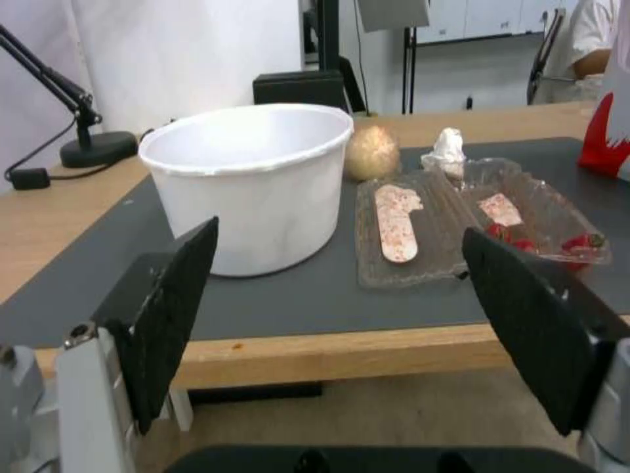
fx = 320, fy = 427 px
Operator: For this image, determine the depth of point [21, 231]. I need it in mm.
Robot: In camera coordinates, point [21, 231] has a depth of 420 millimetres.
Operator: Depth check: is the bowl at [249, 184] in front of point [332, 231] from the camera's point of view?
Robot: yes
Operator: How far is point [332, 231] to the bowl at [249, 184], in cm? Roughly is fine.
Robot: Measured in 3D, the distance from point [332, 231] to the bowl at [249, 184] is 12 centimetres.
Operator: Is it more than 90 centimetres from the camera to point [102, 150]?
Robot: no
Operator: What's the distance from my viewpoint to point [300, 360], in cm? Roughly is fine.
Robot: The distance between the lens and point [300, 360] is 25 centimetres.
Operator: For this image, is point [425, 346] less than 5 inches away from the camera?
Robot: no
